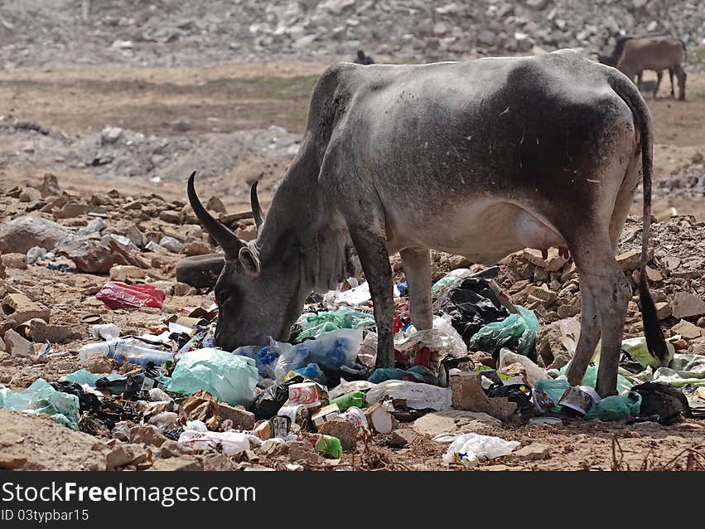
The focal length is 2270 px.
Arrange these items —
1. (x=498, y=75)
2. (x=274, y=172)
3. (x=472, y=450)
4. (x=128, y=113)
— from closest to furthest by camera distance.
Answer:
(x=472, y=450)
(x=498, y=75)
(x=274, y=172)
(x=128, y=113)

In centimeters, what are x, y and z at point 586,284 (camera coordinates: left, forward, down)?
(-134, 1293, 12)

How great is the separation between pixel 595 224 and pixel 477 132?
1028mm

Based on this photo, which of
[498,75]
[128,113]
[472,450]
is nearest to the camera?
[472,450]

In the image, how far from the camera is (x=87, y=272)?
21.5 metres

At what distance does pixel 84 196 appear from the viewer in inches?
1136

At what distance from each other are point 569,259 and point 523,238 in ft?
16.0

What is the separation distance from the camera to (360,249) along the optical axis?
48.0 feet

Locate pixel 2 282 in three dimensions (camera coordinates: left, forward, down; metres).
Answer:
(2.91, 18.80, 0.15)

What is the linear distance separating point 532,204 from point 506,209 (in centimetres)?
52

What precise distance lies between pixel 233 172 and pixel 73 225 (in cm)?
989

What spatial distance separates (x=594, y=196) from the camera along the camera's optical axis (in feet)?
40.7

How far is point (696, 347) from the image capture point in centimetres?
1552

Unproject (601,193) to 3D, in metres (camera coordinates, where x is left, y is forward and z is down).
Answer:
(-1.37, 12.45, -0.39)

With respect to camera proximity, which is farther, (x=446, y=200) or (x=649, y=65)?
(x=649, y=65)

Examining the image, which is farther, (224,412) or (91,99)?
(91,99)

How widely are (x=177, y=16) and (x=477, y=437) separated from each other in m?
58.2

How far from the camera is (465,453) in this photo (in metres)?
11.1

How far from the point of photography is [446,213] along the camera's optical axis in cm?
1370

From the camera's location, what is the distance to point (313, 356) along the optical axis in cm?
1475

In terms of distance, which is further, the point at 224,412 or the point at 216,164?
the point at 216,164

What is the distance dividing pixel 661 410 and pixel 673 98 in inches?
1483

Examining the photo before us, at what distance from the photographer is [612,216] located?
44.5ft
